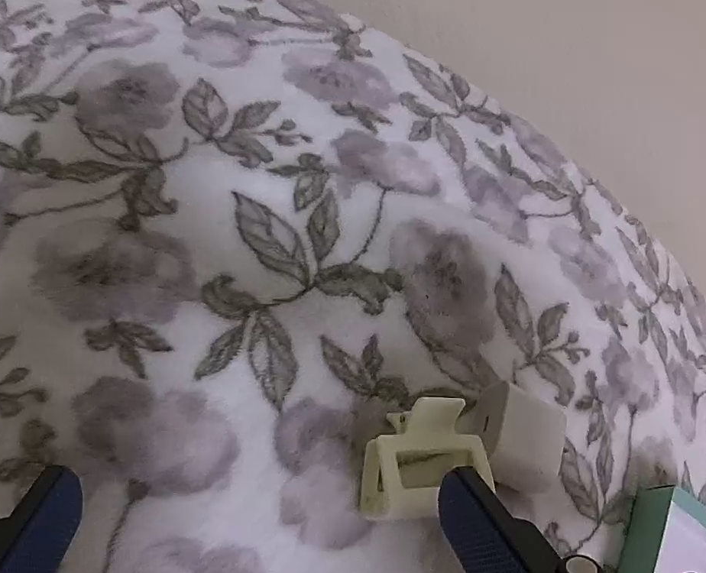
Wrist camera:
Which of pixel (350, 303) and pixel (6, 296) is at the front, depth-wise? Answer in a sentence. Of pixel (350, 303) and pixel (6, 296), the lower depth value goes to pixel (6, 296).
how far away is pixel (451, 372) from the camera in this shot
Answer in a sentence. Judging by eye, pixel (451, 372) is 224 millimetres from the camera.
quick q: pixel (578, 227) under 200 millimetres from the cam? Yes or no? no
Which one is closer to the lens, pixel (163, 301) or pixel (386, 308), in this image? Answer in a sentence. Of the two, pixel (163, 301) and pixel (386, 308), the one nearest the camera is pixel (163, 301).
